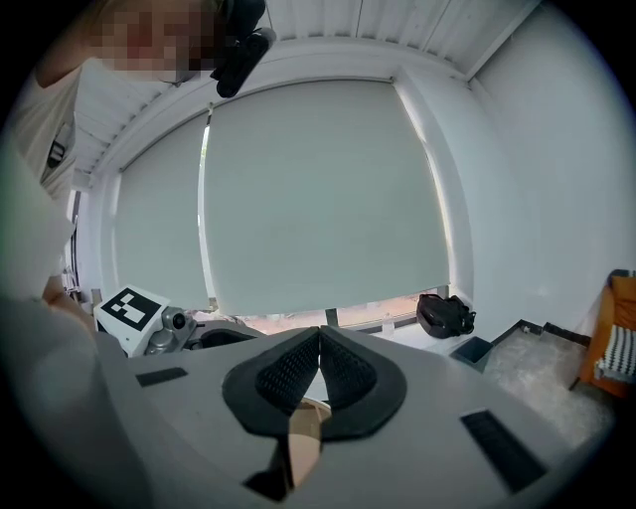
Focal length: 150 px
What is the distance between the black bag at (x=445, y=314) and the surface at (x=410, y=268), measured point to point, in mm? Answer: The distance is about 368 mm.
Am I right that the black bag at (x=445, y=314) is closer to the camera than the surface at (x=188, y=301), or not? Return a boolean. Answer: true
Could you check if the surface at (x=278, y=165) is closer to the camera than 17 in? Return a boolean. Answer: false
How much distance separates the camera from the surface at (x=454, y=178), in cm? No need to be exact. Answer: 78 cm from the camera.
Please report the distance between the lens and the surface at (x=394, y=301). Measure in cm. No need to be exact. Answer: About 119 cm.
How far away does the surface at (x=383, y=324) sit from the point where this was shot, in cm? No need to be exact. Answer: Roughly 92 cm.
